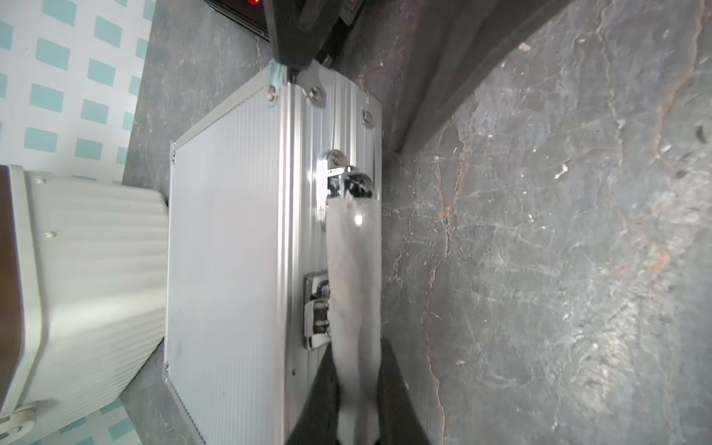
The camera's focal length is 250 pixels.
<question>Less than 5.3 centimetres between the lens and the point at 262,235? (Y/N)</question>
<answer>N</answer>
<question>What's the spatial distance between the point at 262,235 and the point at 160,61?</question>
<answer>About 45 centimetres</answer>
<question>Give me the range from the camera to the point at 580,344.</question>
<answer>About 13 centimetres</answer>
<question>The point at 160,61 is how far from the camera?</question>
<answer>About 39 centimetres</answer>
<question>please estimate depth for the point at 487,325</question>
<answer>About 15 centimetres</answer>
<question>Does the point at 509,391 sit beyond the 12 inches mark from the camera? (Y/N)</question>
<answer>N</answer>
